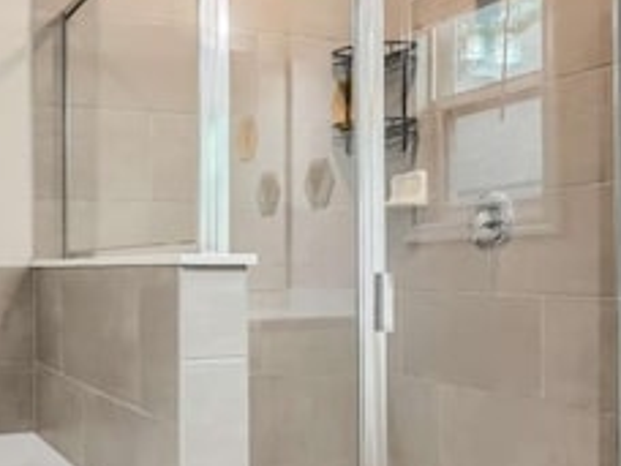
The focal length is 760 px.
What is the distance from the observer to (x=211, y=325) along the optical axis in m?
1.40

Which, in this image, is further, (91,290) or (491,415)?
(491,415)

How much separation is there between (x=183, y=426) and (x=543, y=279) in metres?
1.32

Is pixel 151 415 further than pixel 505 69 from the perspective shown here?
No

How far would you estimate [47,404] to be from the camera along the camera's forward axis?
2.12 metres

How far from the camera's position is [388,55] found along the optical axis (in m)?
2.06

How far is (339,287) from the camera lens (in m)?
1.96

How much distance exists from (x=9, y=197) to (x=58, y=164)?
0.64ft

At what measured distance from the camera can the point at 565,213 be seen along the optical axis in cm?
232

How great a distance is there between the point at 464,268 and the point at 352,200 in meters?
0.57

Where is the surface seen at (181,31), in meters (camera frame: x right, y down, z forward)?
(-0.32, -0.48, 1.82)

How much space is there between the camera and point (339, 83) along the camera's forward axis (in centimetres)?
206

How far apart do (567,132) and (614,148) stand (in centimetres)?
13

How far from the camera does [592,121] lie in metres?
2.30

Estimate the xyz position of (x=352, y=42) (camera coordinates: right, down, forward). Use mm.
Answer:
(79, -466, 1995)

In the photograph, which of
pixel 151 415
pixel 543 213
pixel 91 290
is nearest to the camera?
pixel 151 415

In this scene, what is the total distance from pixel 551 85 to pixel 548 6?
0.69 ft

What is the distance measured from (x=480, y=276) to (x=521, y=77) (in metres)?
0.57

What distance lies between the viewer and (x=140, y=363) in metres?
1.53

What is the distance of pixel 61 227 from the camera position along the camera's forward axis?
2309 mm

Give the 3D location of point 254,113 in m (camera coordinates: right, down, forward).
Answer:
(-0.16, -0.31, 2.03)

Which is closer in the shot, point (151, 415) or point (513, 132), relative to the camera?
point (151, 415)

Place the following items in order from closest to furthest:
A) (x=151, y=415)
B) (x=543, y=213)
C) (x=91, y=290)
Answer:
(x=151, y=415) → (x=91, y=290) → (x=543, y=213)
